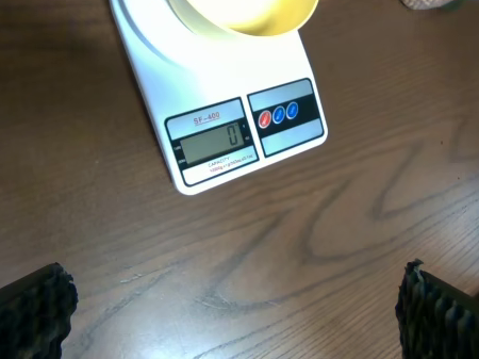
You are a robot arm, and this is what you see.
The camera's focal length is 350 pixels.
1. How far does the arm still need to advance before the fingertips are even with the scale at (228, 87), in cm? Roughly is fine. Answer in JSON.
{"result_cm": 21}
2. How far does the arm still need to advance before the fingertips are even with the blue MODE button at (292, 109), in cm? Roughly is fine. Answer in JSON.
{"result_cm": 23}
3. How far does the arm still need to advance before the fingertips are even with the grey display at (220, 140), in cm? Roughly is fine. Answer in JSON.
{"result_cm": 19}
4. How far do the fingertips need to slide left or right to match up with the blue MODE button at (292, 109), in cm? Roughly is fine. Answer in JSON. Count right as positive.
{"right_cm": 5}
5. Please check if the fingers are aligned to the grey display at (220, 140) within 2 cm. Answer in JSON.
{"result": false}
